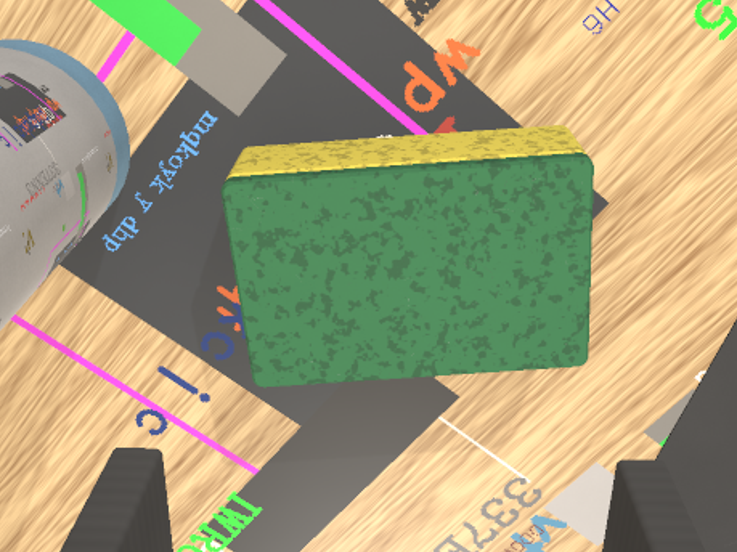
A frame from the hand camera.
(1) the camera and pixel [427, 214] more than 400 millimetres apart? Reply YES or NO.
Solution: NO
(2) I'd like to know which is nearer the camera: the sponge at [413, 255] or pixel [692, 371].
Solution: the sponge at [413, 255]
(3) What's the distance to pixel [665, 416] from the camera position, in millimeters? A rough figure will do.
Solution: about 325 millimetres
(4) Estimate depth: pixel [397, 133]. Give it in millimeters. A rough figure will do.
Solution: about 280 millimetres
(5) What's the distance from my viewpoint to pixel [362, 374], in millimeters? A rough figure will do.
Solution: about 275 millimetres
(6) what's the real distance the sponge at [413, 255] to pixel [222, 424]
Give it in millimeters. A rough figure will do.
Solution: about 122 millimetres
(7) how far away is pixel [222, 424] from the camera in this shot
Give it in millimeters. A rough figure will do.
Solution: about 331 millimetres
